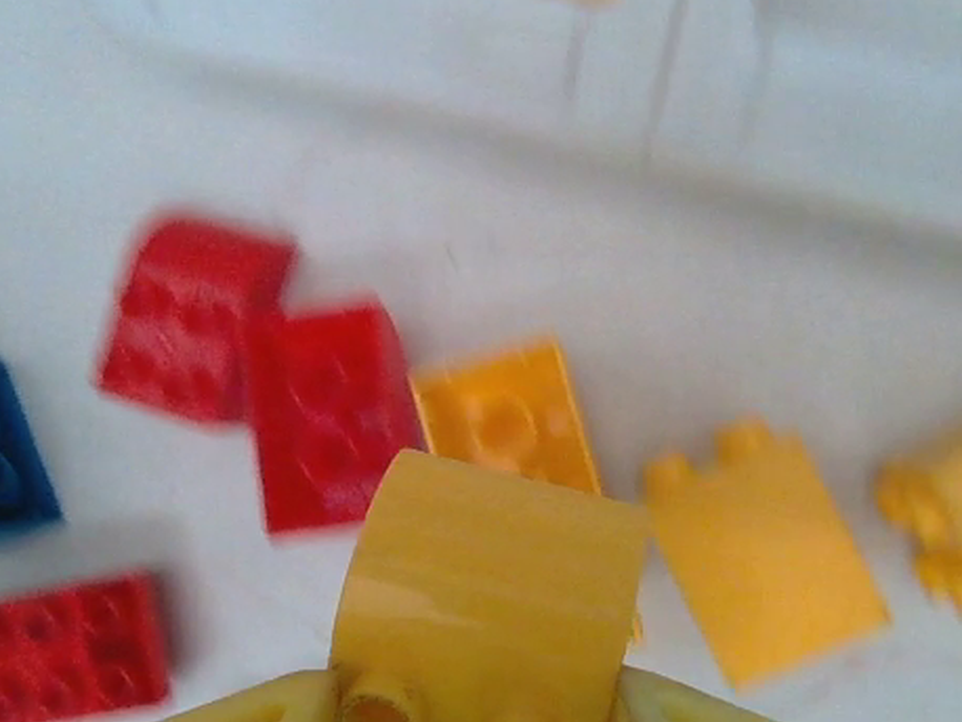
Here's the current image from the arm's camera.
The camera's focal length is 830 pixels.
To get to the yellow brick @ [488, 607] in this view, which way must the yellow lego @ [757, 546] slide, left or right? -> left
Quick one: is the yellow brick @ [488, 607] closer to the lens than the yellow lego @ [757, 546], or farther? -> closer
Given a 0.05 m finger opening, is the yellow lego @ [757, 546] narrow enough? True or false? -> true
